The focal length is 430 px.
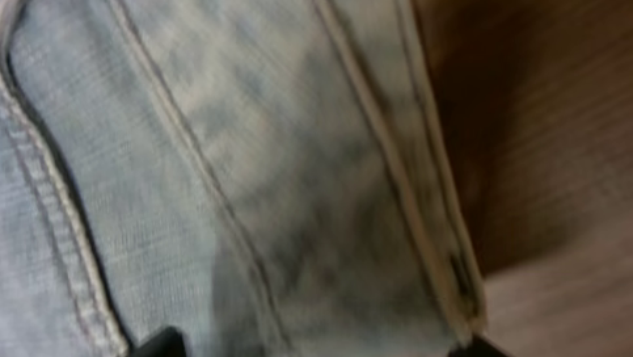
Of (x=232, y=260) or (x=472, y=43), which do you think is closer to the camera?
(x=472, y=43)

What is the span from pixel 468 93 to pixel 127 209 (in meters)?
0.090

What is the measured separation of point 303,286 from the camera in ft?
0.369

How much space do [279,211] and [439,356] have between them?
0.060m

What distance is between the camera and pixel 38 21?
9.9cm

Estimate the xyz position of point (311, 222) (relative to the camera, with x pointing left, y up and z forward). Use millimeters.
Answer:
(1, -11, 105)

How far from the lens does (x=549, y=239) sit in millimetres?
94

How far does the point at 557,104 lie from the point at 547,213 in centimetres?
2.4

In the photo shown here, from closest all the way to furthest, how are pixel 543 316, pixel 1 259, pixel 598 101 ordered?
pixel 598 101 → pixel 543 316 → pixel 1 259

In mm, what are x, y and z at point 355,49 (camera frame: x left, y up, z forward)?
(-8, 26, 87)

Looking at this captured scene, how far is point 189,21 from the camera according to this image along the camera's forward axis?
92 mm

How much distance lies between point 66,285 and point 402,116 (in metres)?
0.111

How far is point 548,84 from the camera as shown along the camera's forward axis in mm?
82

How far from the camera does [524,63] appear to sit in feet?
0.267

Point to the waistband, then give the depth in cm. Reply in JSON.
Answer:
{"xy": [426, 223], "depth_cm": 10.0}

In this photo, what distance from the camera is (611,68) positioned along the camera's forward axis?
78 mm

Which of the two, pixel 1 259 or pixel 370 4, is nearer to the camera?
pixel 370 4

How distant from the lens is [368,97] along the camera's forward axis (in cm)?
9.1
